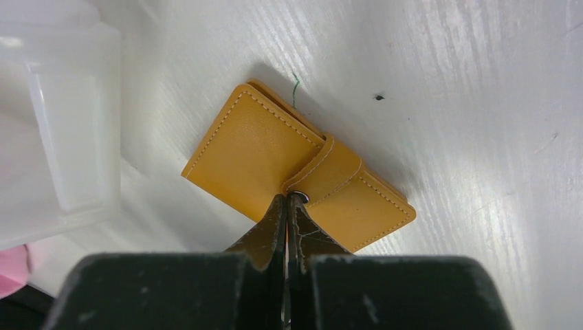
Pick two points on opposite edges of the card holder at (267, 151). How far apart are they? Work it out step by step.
True size ≈ 10.6 cm
Edges: (212, 123), (385, 235)
Apparent size = √((385 - 212)² + (235 - 123)²) = 206 px
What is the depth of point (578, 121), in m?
0.106
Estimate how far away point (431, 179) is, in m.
0.138
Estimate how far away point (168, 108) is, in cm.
14.5
